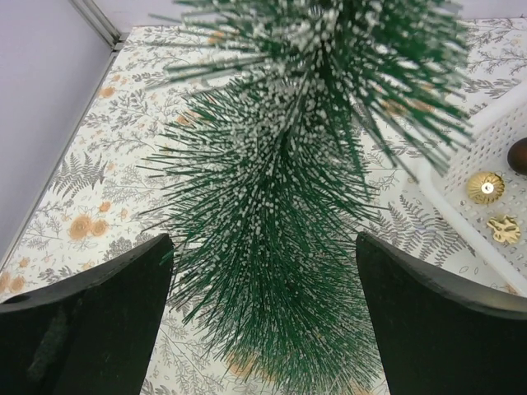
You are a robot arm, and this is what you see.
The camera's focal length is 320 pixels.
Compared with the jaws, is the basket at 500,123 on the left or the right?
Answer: right
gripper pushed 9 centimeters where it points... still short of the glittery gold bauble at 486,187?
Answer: Yep.
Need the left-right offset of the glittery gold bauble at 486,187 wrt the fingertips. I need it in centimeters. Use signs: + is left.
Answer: -26.6
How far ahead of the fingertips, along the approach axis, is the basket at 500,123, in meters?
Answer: 0.213
